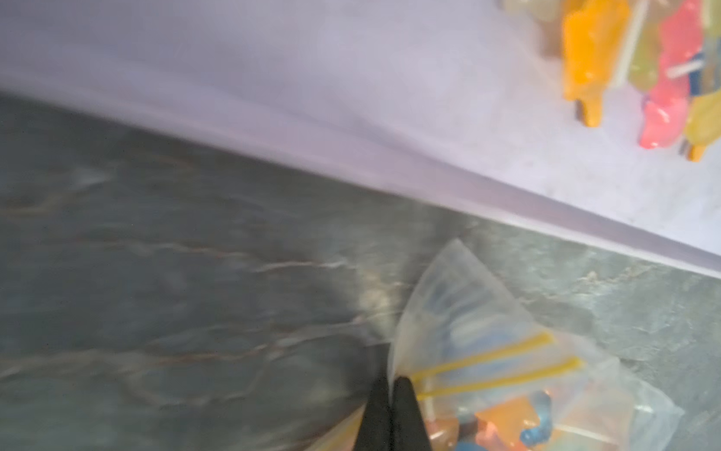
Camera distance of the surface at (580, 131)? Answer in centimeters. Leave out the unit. 8.8
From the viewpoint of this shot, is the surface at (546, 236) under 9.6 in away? Yes.
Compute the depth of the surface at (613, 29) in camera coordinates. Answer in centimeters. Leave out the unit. 6.7
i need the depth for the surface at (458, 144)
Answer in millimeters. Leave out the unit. 78
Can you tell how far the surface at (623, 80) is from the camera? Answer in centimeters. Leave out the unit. 6.6
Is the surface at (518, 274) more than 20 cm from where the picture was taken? No.
